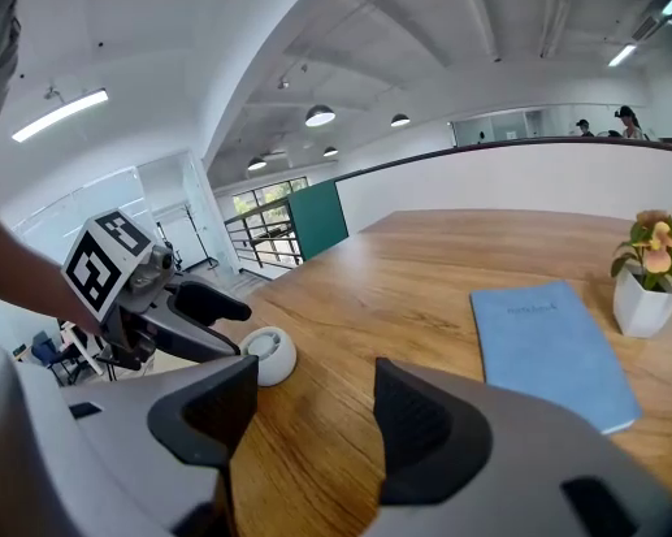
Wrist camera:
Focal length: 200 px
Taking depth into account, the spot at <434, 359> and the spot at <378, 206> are 88.0 centimetres apart.
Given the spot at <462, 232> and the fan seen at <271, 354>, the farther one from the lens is the spot at <462, 232>.
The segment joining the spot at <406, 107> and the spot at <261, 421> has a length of 647.7 centimetres.
